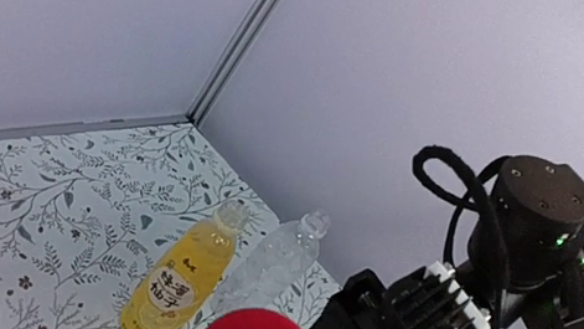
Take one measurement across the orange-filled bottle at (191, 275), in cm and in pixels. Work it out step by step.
Actual size ~ 5.7 cm
Opposite edges: (165, 254), (211, 292)
Size in the image = sqrt((211 - 165)**2 + (292 - 254)**2) = 60 px
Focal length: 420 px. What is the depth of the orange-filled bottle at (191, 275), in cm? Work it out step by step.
Depth = focal length * actual size / size in the image = 420 * 5.7 / 60 = 39.9 cm
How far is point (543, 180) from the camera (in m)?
0.19
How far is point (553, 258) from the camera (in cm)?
18.0
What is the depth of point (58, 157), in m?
0.60
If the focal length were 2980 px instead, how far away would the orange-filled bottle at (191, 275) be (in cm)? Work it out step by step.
Depth = focal length * actual size / size in the image = 2980 * 5.7 / 60 = 283.1 cm
